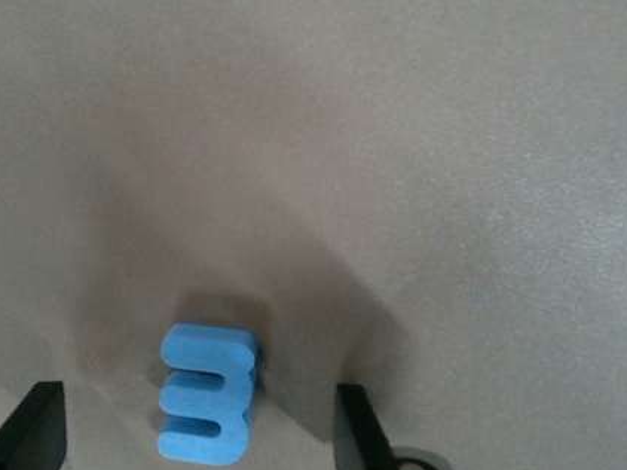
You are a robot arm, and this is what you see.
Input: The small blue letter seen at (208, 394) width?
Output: 2.3 centimetres.
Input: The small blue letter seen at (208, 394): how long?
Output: 3.6 centimetres.
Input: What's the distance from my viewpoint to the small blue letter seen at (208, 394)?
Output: 14.2 centimetres.
